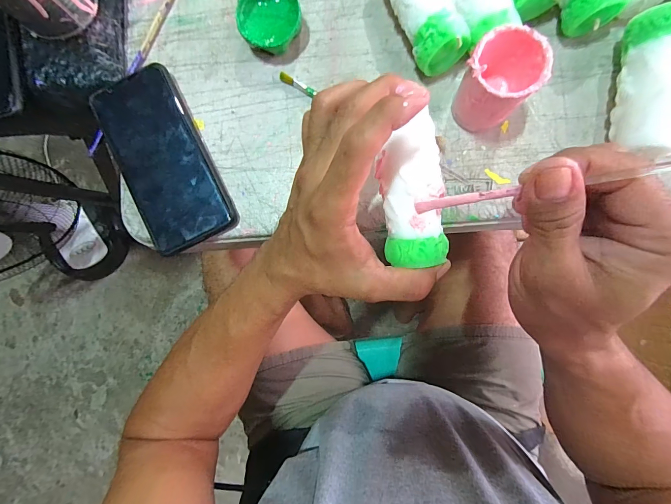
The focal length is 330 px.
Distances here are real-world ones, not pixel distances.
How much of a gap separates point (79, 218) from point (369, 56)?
3.159 feet

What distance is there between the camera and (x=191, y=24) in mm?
308

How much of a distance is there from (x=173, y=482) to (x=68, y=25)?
0.404 meters

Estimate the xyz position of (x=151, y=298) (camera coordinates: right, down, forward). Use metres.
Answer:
(-0.598, 0.149, 1.063)

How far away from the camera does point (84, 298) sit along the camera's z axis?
1079mm

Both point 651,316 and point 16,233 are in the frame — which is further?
point 16,233

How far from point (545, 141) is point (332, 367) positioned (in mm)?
405

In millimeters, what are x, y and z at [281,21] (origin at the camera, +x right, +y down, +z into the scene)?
(-47, -199, 283)

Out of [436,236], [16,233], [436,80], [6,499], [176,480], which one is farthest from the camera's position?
[6,499]

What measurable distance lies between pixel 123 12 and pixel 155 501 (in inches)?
16.63

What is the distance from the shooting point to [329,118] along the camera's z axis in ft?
0.662

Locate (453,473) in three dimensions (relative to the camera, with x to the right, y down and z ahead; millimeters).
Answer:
(96, 180, 266)

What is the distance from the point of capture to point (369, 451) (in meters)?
0.303

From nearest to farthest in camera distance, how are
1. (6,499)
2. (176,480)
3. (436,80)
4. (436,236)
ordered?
(436,236) → (176,480) → (436,80) → (6,499)

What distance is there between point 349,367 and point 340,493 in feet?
0.913

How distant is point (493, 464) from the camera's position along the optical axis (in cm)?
27.9

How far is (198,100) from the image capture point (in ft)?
0.989

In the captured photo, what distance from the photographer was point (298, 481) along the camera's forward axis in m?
0.292

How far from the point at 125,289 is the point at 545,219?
1205 mm

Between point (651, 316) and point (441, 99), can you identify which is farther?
point (651, 316)

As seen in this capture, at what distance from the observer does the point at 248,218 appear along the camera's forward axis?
0.291 meters

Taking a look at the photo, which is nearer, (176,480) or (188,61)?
(176,480)

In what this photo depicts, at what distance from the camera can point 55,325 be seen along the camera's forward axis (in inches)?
42.85
